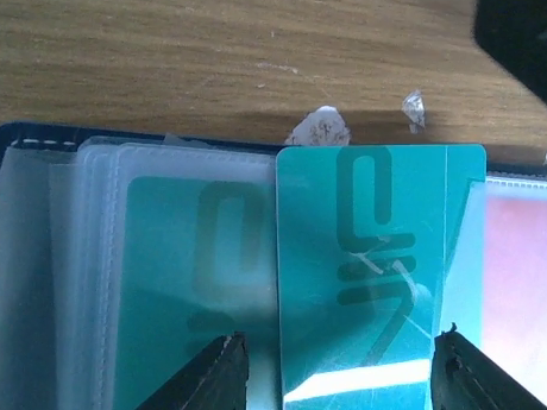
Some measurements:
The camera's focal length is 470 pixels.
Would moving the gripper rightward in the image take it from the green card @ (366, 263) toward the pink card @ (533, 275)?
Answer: Yes.
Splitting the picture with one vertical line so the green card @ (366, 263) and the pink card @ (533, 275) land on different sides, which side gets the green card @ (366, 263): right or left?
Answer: Left.
